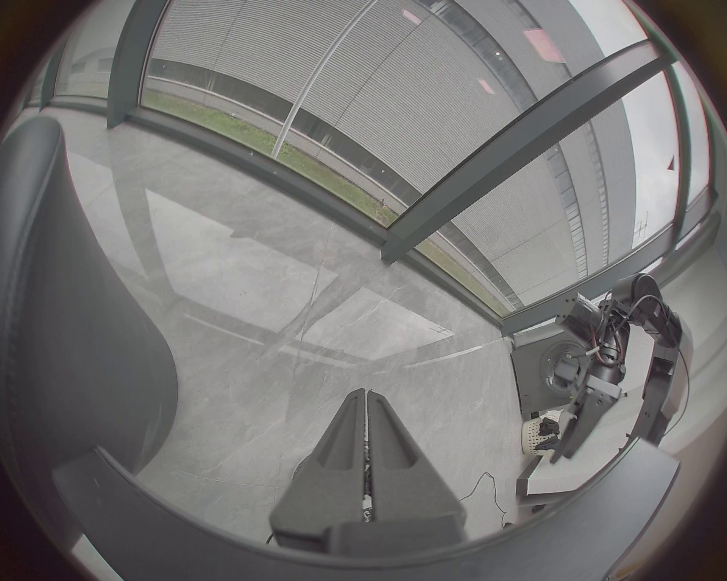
Between point (221, 187) and point (490, 336), which is further from where the shot was taken? That would be point (490, 336).
If I'm looking through this camera, how far away is point (343, 291)? No need to be exact. 682 millimeters from the camera.
Which is closer: point (380, 373), point (499, 387)? That's point (380, 373).
Is point (333, 267) nearer to the point the photo was taken from than point (394, 198)? Reply YES or NO. YES
Now find how far point (394, 198) is from point (499, 387). No need to be exact. Somewhere around 1415 millimeters.
what is distance between point (221, 187) and point (333, 267)
No need to be exact. 500 millimeters
